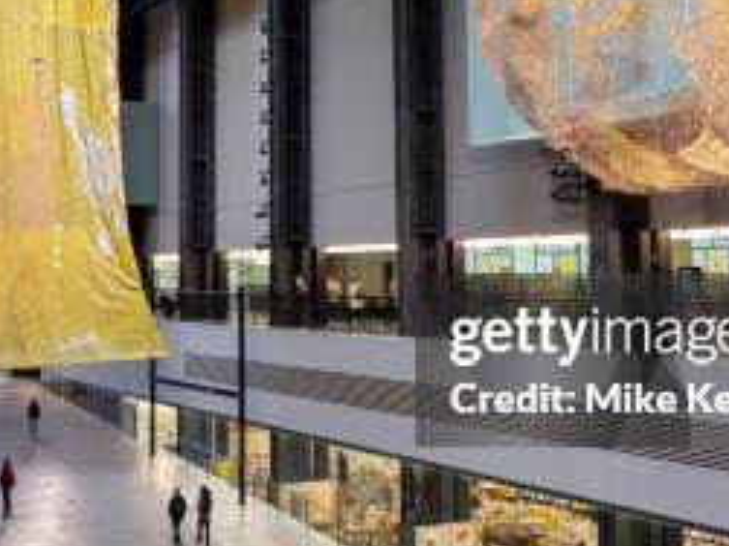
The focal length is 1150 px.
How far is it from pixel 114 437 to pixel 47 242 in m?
19.1

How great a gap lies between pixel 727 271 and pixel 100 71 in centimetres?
1015

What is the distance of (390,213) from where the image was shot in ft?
85.3

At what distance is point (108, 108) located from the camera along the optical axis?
57.5 ft

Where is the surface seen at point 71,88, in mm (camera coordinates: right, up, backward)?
(-4463, 2796, -17027)

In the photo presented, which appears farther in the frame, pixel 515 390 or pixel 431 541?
pixel 431 541

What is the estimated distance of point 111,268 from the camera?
17.2 m

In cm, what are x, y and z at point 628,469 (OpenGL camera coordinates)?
(351, -259, -1619)

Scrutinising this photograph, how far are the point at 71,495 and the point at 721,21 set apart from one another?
21.1 m

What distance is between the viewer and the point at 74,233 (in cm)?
1675

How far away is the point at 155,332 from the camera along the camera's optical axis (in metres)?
17.7

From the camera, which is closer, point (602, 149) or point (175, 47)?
point (602, 149)

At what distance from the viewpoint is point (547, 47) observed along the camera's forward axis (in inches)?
408

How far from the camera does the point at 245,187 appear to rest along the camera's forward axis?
32.1m

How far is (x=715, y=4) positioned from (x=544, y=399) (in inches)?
389

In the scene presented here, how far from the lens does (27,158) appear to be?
53.9ft

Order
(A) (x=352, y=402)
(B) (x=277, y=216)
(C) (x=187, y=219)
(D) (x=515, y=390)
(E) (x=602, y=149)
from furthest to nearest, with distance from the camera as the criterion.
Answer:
(C) (x=187, y=219)
(B) (x=277, y=216)
(A) (x=352, y=402)
(D) (x=515, y=390)
(E) (x=602, y=149)

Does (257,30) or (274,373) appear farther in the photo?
(257,30)

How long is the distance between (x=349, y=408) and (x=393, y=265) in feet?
18.1

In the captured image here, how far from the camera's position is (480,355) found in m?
19.5

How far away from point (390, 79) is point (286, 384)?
716 cm

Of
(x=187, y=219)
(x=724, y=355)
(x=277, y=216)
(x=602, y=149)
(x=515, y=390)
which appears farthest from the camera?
(x=187, y=219)

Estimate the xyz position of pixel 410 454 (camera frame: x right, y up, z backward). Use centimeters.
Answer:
(78, -315, -2077)
